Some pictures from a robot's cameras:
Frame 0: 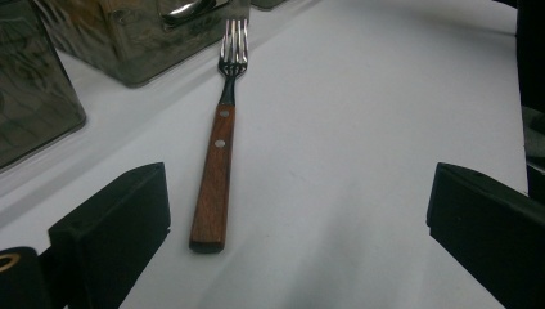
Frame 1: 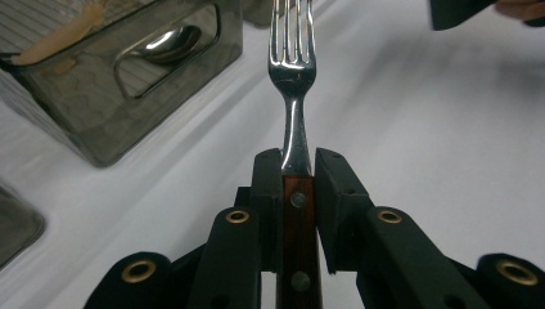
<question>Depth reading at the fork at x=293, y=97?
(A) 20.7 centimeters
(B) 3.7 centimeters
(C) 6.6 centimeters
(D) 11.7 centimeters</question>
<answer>(D)</answer>
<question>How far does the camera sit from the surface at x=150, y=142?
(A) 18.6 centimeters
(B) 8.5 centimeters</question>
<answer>(A)</answer>
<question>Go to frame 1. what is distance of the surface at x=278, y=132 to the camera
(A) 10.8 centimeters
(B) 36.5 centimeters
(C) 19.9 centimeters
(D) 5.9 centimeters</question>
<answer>(C)</answer>
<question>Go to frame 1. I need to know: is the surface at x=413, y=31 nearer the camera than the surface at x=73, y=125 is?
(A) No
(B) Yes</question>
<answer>(A)</answer>
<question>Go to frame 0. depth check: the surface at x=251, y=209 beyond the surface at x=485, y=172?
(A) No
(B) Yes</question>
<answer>(A)</answer>
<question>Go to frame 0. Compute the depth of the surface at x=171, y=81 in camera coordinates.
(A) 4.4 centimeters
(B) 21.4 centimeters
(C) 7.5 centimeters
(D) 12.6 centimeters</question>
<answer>(B)</answer>
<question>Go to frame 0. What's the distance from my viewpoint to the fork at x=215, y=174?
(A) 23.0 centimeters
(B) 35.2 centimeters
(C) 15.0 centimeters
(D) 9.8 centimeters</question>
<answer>(C)</answer>
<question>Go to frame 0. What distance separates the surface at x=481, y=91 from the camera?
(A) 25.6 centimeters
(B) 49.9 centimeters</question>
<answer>(A)</answer>
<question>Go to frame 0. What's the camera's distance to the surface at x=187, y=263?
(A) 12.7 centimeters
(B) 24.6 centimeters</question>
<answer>(A)</answer>
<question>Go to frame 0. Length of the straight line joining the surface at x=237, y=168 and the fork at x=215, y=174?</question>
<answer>1.9 centimeters</answer>
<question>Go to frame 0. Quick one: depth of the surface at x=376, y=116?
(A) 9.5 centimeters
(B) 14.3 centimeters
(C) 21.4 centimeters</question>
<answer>(C)</answer>
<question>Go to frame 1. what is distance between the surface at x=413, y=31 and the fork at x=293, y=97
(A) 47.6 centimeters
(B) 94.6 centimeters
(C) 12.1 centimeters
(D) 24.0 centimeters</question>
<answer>(D)</answer>
